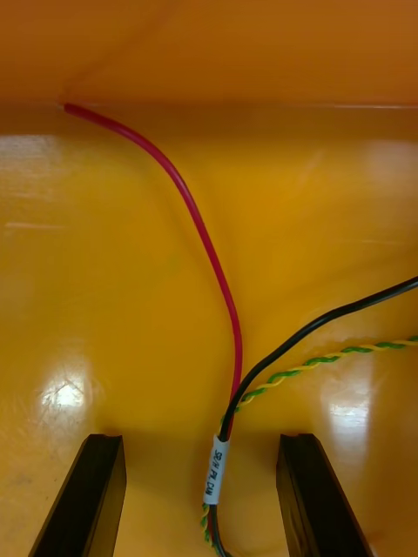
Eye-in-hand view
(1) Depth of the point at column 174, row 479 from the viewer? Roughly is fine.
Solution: I'd say 11 centimetres.
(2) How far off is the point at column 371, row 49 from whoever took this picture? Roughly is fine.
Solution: 7 centimetres or so.
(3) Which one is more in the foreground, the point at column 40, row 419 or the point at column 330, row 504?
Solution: It looks like the point at column 330, row 504 is nearer.
